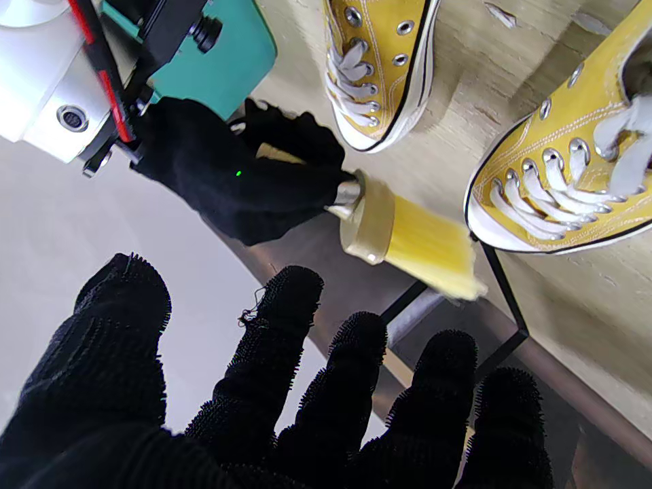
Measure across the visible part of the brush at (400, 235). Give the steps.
Real span ~ 9.1 cm
Opposite edges: (335, 202), (474, 273)
Span in pixels = sqrt((474 - 335)**2 + (273 - 202)**2) = 156 px
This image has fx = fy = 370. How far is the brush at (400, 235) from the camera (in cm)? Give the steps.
Distance = focal length * real span / span in pixels = 370 * 9.1 / 156 = 21.6 cm
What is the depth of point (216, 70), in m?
0.410
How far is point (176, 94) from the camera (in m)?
0.400
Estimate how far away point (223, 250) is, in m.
0.658
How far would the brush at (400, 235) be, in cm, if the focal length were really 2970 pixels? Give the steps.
Distance = focal length * real span / span in pixels = 2970 * 9.1 / 156 = 173.2 cm
